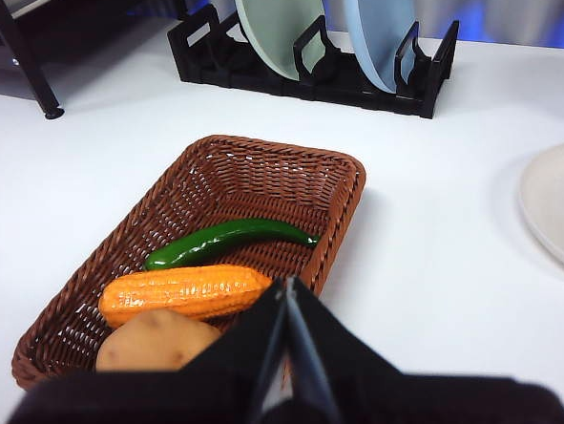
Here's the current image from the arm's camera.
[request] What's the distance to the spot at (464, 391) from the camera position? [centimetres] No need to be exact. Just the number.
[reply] 5
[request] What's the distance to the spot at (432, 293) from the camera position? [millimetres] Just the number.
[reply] 379
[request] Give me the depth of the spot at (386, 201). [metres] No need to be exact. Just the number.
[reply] 0.47
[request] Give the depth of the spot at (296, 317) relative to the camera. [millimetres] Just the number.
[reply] 103
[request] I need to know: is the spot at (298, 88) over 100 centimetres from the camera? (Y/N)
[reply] N
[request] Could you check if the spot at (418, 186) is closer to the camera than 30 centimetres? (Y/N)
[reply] N
